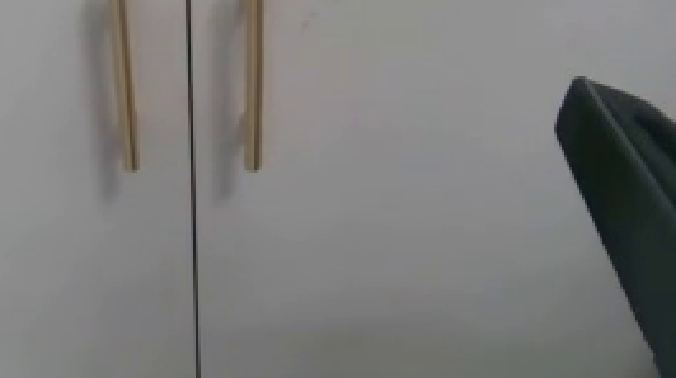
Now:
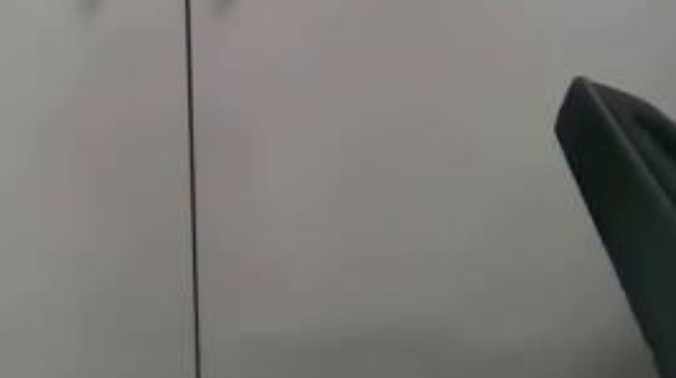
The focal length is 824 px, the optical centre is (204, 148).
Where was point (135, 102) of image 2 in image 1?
[147, 267]
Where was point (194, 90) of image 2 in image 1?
[198, 257]
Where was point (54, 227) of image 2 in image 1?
[75, 361]
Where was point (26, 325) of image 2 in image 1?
out of view
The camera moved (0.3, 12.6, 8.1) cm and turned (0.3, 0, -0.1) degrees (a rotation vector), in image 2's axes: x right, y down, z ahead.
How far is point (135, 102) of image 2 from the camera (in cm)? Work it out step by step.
Same point in image 1: (147, 267)
Lens distortion: small
Without the rotation = (147, 267) rotated by (-0.3, 0, 0.1) degrees = (147, 271)
Disparity in y = 271 - 102 = 169 px
Pixels from centre = 271 - 148 = 123 px
Depth = (focal length * move down - pixels from centre * move ahead) / disparity = (824 * 12.6 - 123 * 8.1) / 169 = (10382.4 - 996.3) / 169 = 9386.1 / 169 = 55.5 cm
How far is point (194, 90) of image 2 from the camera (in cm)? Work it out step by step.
Same point in image 1: (198, 257)
Lens distortion: small
Without the rotation = (198, 257) rotated by (-0.3, 0, 0.1) degrees = (198, 261)
Disparity in y = 261 - 90 = 171 px
Pixels from centre = 261 - 148 = 113 px
Depth = (focal length * move down - pixels from centre * move ahead) / disparity = (824 * 12.6 - 113 * 8.1) / 171 = (10382.4 - 915.3) / 171 = 9467.1 / 171 = 55.4 cm
